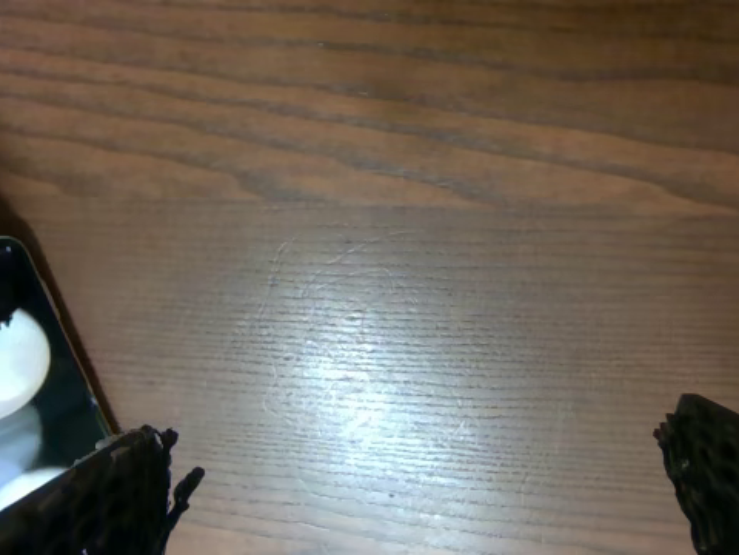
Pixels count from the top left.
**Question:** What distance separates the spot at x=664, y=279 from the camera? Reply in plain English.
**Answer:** The distance from the camera to the spot at x=664, y=279 is 0.204 m.

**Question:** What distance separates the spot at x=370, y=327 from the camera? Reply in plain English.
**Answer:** The distance from the camera to the spot at x=370, y=327 is 0.225 m.

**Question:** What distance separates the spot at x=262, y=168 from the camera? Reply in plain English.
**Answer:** The distance from the camera to the spot at x=262, y=168 is 0.212 m.

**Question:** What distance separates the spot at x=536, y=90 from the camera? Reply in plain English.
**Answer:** The distance from the camera to the spot at x=536, y=90 is 0.191 m.

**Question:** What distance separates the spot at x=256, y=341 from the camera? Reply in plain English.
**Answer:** The distance from the camera to the spot at x=256, y=341 is 0.234 m.

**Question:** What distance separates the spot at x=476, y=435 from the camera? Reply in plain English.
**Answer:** The distance from the camera to the spot at x=476, y=435 is 0.233 m.

